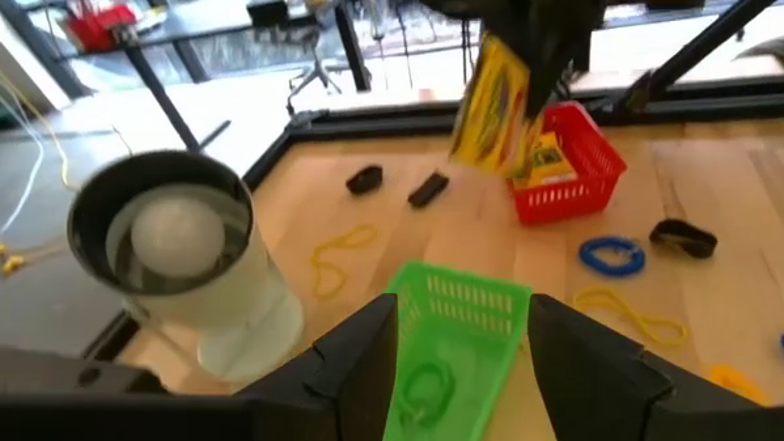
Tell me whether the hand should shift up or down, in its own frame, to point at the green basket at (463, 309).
down
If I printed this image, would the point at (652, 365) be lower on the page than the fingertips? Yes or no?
yes
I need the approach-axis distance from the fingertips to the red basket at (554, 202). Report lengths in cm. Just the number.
31.5
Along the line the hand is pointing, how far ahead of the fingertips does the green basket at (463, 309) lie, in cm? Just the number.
21.7
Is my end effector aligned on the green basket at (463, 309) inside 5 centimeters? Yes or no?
no
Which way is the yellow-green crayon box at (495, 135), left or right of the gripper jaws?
right
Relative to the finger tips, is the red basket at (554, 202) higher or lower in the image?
higher
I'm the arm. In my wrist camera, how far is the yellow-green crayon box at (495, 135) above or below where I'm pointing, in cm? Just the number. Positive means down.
-2.6
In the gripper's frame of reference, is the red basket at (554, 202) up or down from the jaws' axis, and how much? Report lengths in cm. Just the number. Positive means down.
5.4
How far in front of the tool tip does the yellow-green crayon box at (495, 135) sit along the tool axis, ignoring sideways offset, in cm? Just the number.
18.0
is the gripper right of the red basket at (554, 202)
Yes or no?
no
